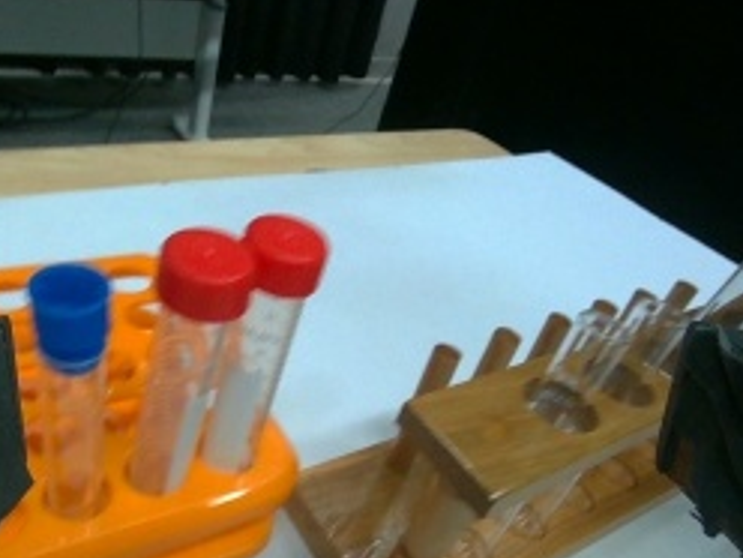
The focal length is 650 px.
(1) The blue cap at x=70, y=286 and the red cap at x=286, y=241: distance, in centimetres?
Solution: 5.0 cm
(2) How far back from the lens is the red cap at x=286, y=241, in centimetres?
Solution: 15.2 cm
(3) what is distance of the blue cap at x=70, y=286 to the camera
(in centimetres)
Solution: 13.0 cm
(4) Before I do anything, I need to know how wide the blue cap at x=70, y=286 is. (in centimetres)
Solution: 1.4 cm
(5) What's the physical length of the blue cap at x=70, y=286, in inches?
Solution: 0.9 in
